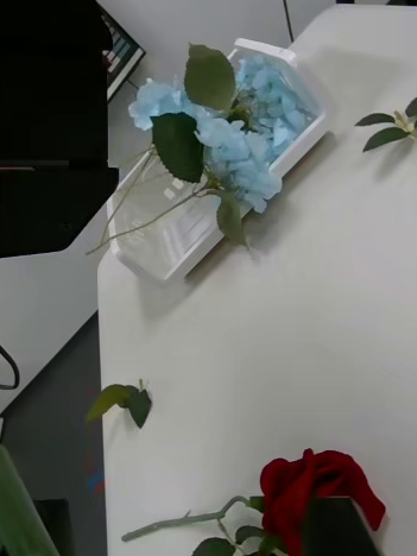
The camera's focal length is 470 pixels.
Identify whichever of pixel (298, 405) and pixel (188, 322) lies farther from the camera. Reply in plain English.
In this photo, of pixel (298, 405) and pixel (188, 322), the more distant one is pixel (188, 322).
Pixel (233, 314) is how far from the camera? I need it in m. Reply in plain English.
The distance from the camera to pixel (233, 314) is 0.601 meters.
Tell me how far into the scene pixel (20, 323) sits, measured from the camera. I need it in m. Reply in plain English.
The distance from the camera to pixel (20, 323) is 2.841 meters.
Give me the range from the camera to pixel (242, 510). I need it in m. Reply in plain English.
The distance between the lens and pixel (242, 510) is 0.426 meters.
